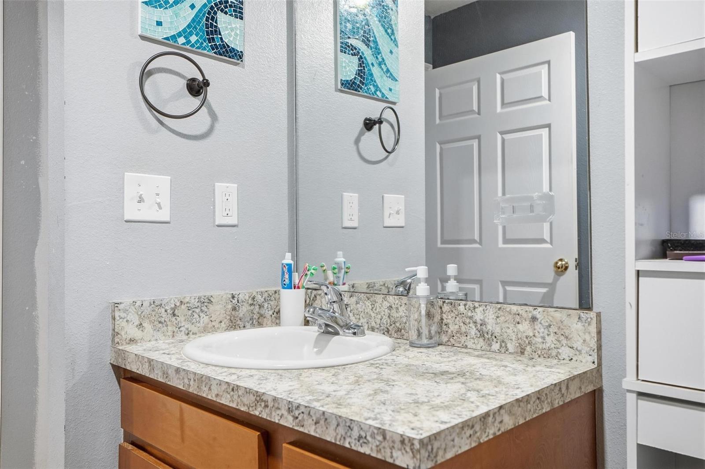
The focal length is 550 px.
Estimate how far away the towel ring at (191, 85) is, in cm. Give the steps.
Edge pixels: (138, 85), (210, 85)
True span ≈ 17.8 cm
Apparent span = 210 - 138 = 72 px
Depth = focal length * true span / apparent span = 550 * 17.8 / 72 = 136.0 cm
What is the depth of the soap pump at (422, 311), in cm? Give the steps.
Edge pixels: (421, 265), (424, 347)
True span ≈ 18.7 cm
Apparent span = sqrt((424 - 421)^2 + (347 - 265)^2) = 82 px
Depth = focal length * true span / apparent span = 550 * 18.7 / 82 = 125.4 cm
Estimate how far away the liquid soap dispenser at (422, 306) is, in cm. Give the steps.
Edge pixels: (421, 266), (424, 347)
True span ≈ 18.6 cm
Apparent span = sqrt((424 - 421)^2 + (347 - 266)^2) = 81 px
Depth = focal length * true span / apparent span = 550 * 18.6 / 81 = 126.3 cm
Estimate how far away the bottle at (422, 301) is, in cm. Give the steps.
Edge pixels: (421, 265), (424, 347)
True span ≈ 18.7 cm
Apparent span = sqrt((424 - 421)^2 + (347 - 265)^2) = 82 px
Depth = focal length * true span / apparent span = 550 * 18.7 / 82 = 125.4 cm
